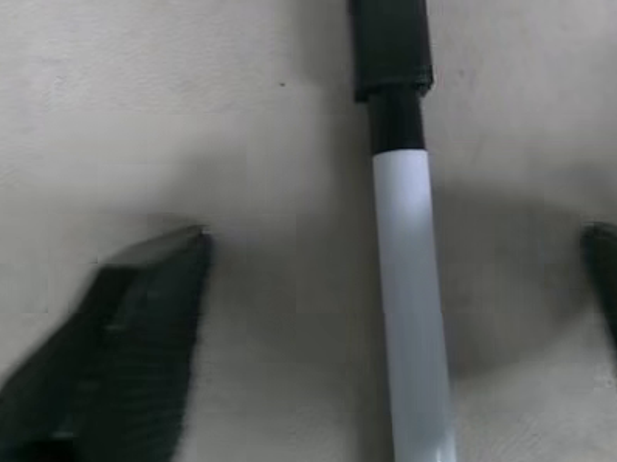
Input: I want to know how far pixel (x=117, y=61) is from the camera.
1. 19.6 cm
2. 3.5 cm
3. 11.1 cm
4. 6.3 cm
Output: 3
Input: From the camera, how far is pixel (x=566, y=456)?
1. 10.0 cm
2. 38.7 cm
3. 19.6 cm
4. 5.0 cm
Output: 1
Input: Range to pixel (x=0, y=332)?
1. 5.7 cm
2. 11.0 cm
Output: 2
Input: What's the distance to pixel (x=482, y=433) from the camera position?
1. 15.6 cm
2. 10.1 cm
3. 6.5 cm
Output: 2
